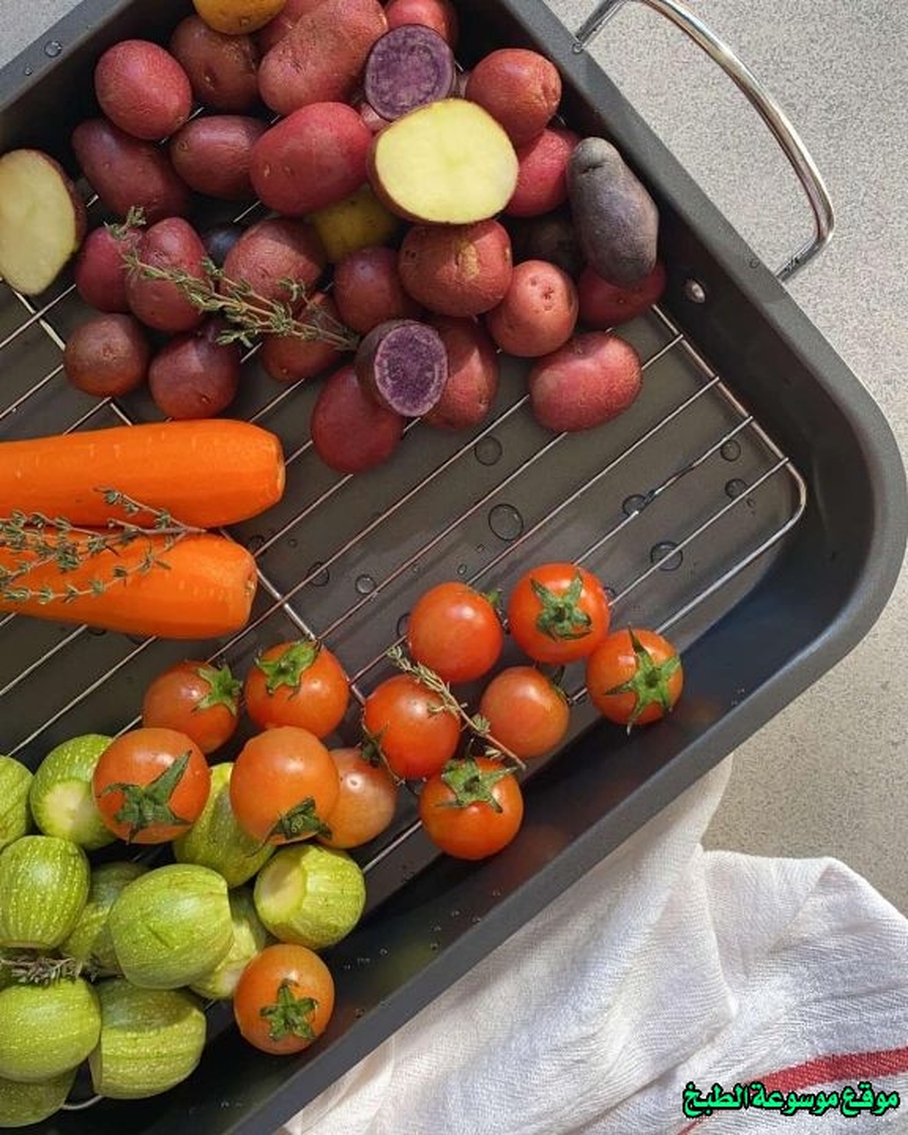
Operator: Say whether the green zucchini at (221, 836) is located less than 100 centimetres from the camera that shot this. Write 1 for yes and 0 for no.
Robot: 1
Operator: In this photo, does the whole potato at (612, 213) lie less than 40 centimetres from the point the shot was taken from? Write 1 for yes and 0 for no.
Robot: 0
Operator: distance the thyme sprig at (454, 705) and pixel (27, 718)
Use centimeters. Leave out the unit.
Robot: 16.3
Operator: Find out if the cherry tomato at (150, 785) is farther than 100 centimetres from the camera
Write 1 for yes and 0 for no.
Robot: 0
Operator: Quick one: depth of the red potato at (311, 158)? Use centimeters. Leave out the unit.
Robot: 53.7
